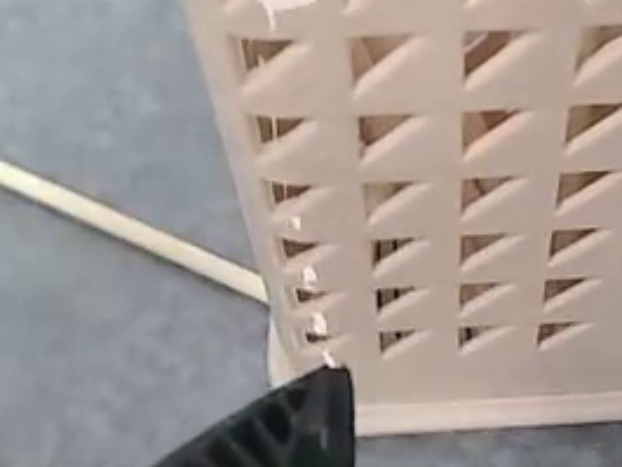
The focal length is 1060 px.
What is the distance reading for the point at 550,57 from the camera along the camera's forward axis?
151mm

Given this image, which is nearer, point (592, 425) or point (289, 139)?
point (289, 139)

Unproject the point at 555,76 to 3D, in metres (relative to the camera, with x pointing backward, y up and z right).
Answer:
(-0.154, 0.023, 0.036)

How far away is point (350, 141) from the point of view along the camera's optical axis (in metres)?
0.169

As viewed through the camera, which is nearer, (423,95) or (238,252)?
(423,95)

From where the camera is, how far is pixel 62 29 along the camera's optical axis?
1.061 ft

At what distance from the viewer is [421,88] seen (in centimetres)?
15.8

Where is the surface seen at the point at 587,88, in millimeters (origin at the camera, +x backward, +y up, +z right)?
(-156, 22, 41)

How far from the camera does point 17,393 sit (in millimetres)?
259

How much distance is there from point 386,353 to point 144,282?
72 millimetres

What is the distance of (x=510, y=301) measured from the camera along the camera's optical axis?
0.677 feet

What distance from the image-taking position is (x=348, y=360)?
0.228 meters

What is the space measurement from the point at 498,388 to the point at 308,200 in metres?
0.075

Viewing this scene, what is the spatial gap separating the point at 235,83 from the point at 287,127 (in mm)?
17

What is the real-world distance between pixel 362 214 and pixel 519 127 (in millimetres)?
35

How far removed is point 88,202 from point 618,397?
0.143 metres

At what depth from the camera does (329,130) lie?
167mm

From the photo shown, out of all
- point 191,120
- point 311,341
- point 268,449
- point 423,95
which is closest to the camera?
point 268,449

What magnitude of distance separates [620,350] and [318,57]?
0.105 metres

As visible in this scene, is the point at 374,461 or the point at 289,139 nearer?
the point at 289,139

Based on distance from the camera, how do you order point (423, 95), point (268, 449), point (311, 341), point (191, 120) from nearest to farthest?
point (268, 449) < point (423, 95) < point (311, 341) < point (191, 120)

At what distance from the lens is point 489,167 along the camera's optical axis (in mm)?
173

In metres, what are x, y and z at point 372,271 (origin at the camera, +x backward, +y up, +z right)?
(-0.201, -0.007, 0.012)
